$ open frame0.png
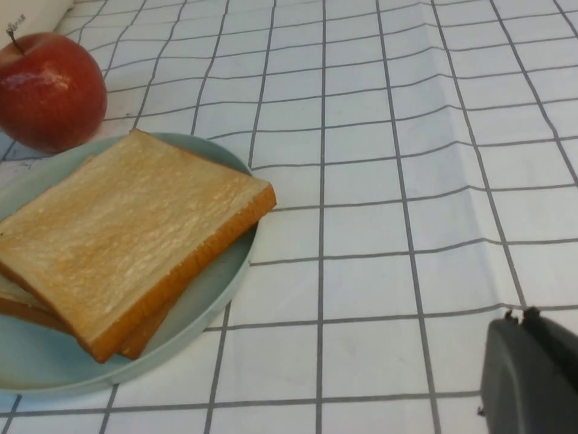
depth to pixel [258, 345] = 258 mm
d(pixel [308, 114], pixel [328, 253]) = 133 mm
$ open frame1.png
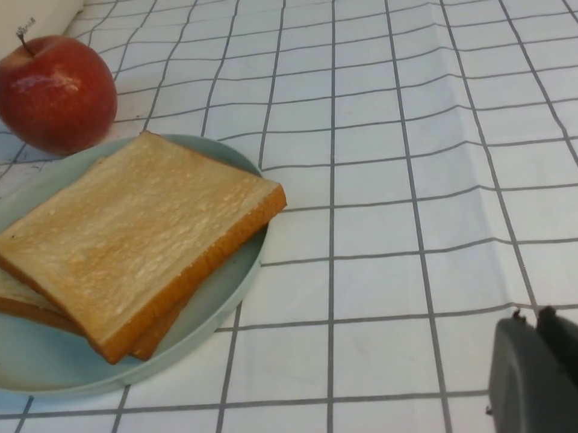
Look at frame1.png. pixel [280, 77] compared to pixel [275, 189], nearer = Pixel [275, 189]
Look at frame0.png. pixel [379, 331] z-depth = 251 mm
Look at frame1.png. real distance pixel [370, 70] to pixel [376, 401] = 266 mm
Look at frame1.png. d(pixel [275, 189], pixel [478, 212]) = 110 mm
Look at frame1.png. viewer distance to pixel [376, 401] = 228 mm
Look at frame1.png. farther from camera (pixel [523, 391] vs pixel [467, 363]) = Pixel [467, 363]
